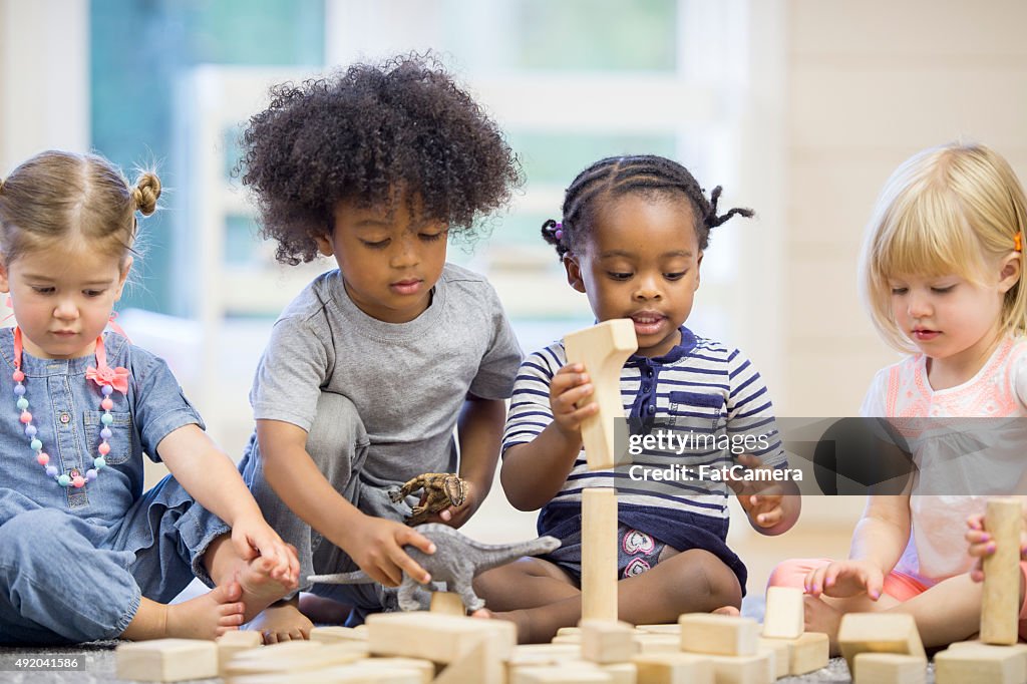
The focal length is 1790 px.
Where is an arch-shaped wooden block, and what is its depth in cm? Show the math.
Pixel: (604, 380)
Endpoints: (599, 469), (605, 321)
Apparent size = sqrt((605 - 599)^2 + (469 - 321)^2) = 148 px
Actual size: about 14.9 cm
Depth = focal length * actual size / apparent size = 1790 * 14.9 / 148 = 180.2 cm
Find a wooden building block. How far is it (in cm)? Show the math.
Pixel: (436, 636)
Endpoints: (368, 634), (516, 638)
Apparent size = sqrt((516 - 368)^2 + (638 - 634)^2) = 148 px
Actual size: about 13.4 cm
Depth = focal length * actual size / apparent size = 1790 * 13.4 / 148 = 162.1 cm
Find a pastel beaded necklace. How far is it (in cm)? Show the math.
Pixel: (105, 420)
Endpoints: (67, 485), (97, 338)
Apparent size = sqrt((97 - 67)^2 + (485 - 338)^2) = 150 px
Actual size: about 17.3 cm
Depth = focal length * actual size / apparent size = 1790 * 17.3 / 150 = 206.4 cm
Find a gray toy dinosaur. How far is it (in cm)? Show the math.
Pixel: (449, 564)
Endpoints: (307, 579), (558, 544)
Apparent size = sqrt((558 - 307)^2 + (579 - 544)^2) = 253 px
Actual size: about 25.4 cm
Depth = focal length * actual size / apparent size = 1790 * 25.4 / 253 = 179.7 cm
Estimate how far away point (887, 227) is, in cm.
201.6
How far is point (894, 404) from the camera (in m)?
2.057
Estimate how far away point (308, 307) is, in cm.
206.5
